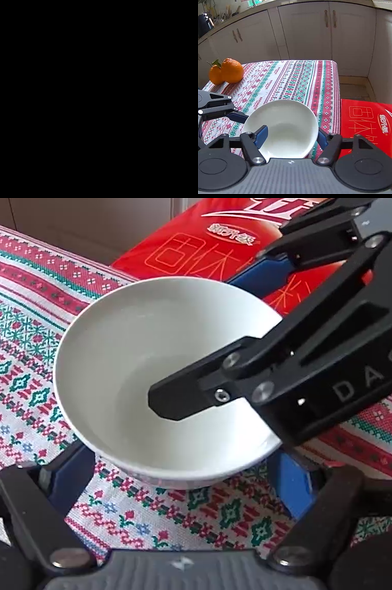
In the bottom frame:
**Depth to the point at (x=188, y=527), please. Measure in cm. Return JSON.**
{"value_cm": 17}

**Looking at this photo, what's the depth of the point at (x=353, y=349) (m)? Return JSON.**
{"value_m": 0.08}

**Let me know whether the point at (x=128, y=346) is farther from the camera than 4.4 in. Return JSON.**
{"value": true}

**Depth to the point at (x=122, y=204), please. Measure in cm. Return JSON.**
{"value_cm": 74}

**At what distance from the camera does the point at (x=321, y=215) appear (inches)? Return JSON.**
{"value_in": 7}

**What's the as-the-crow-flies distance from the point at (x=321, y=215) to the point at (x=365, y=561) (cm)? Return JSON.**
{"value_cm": 17}

